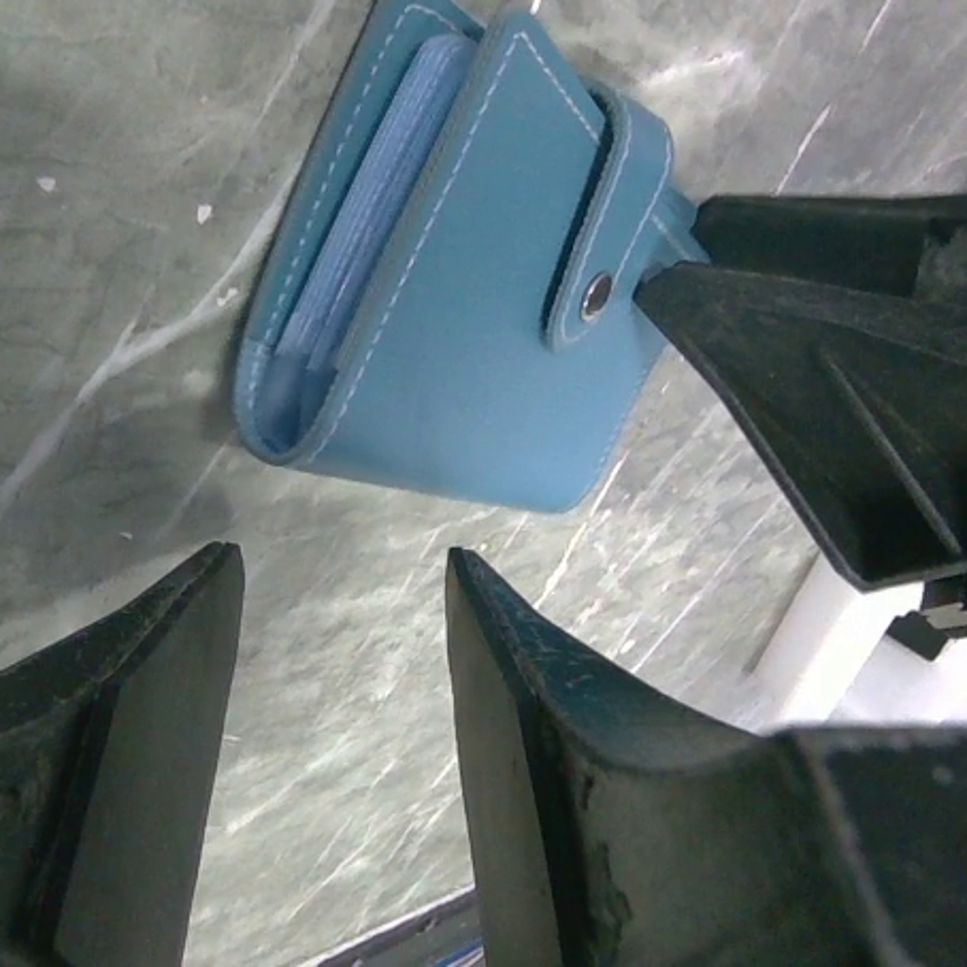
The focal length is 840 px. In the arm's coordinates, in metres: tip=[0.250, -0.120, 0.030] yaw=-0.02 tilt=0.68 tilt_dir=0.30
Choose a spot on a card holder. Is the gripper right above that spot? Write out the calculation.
Card holder: pixel (450, 343)
Going straight down, the gripper lands at: (300, 488)
Error right in the picture ≈ 0.019 m
Error up in the picture ≈ 0.035 m
Picture right, in the arm's axes = (cos(yaw), sin(yaw)) = (cos(-0.02), sin(-0.02)) = (1.000, -0.020)
Picture up, in the arm's axes = (-sin(yaw), cos(yaw)) = (0.020, 1.000)
Move = error right * picture right + error up * picture up = 0.019 * (1.000, -0.020) + 0.035 * (0.020, 1.000) = (0.020, 0.035) m
Target = tip + move = (0.250, -0.120) + (0.020, 0.035) = (0.270, -0.085) m
Distance to move = sqrt(0.020^2 + 0.035^2) = 0.040 m
Lined up (within 0.02 m)? 0.040 >= 0.02, so no
